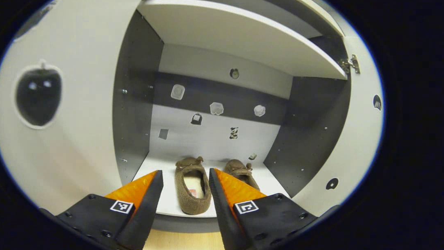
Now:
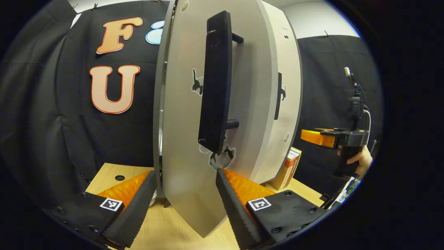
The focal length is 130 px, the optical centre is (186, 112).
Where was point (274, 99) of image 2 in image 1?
moved
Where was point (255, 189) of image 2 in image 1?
on the gripper
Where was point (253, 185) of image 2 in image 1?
on the gripper
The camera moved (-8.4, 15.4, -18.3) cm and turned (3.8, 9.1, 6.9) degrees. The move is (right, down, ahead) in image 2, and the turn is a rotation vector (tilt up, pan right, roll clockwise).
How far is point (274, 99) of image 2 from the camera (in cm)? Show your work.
In image 1: it moved, so can't triangulate
Estimated depth ≈ 10.2 cm
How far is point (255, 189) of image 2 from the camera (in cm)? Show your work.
In image 1: it moves with the camera, so can't triangulate
Estimated depth ≈ 8.4 cm
